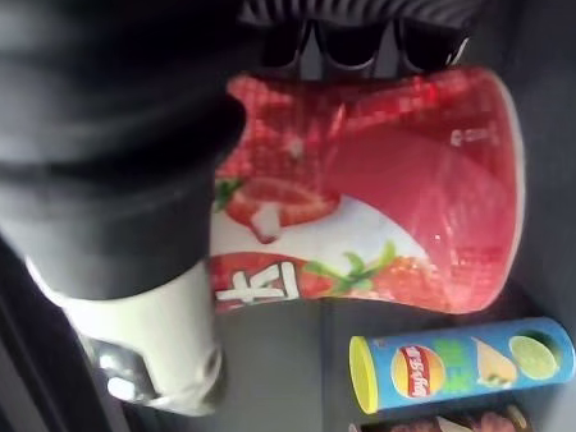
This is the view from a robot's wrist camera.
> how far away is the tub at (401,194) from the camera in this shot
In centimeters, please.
~8.5 cm.
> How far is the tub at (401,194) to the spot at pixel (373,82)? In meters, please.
~0.027 m.
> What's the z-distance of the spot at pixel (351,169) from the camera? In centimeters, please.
~8.4 cm.
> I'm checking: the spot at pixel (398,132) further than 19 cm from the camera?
No.
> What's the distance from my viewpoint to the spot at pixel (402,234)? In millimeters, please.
~87 mm.
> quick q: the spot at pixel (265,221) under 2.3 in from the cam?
No.
